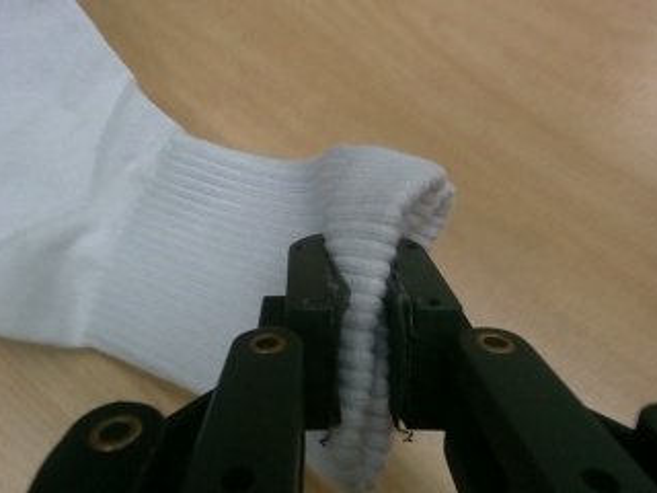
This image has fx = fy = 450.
straight-line distance the ribbed cuff at (366, 317) to the spot at pixel (588, 200) ... 4.0in
the spot at pixel (304, 161) camera depth ... 6.4in
distance from camera to the ribbed cuff at (366, 317) ... 3.6in
depth order the spot at pixel (458, 126) vs the spot at pixel (62, 405) - farther ... the spot at pixel (458, 126)
distant one of the spot at pixel (600, 286), the spot at pixel (3, 132) ... the spot at pixel (3, 132)
